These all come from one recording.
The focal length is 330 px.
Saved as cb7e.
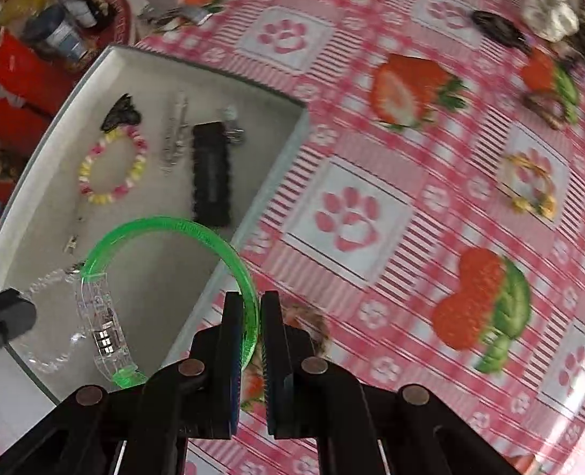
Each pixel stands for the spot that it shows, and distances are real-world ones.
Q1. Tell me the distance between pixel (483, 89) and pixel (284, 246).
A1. 22.3cm

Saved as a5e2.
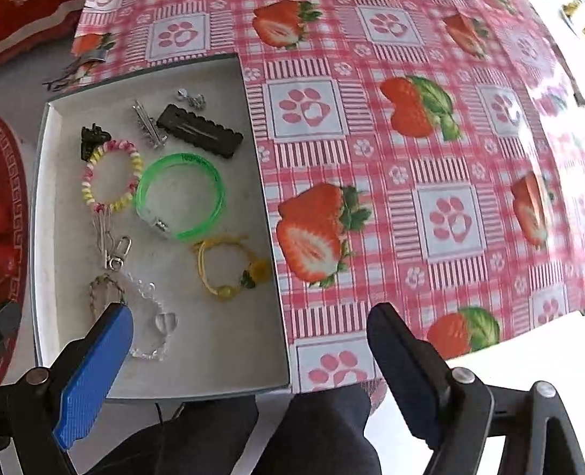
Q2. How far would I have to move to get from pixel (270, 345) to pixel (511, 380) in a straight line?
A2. 94.8cm

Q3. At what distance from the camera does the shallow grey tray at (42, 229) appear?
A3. 24.0cm

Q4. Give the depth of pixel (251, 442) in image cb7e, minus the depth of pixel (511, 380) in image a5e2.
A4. -57.2cm

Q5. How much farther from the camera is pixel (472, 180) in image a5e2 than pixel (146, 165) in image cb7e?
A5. 5.7cm

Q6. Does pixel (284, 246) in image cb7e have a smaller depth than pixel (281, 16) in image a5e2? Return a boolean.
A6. true

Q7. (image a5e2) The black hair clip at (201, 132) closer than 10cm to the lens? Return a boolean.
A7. false

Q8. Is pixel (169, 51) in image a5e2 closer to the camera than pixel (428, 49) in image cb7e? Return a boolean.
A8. false

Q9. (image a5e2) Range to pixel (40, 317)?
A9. 21.7cm

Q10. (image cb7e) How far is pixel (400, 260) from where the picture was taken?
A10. 22.3cm

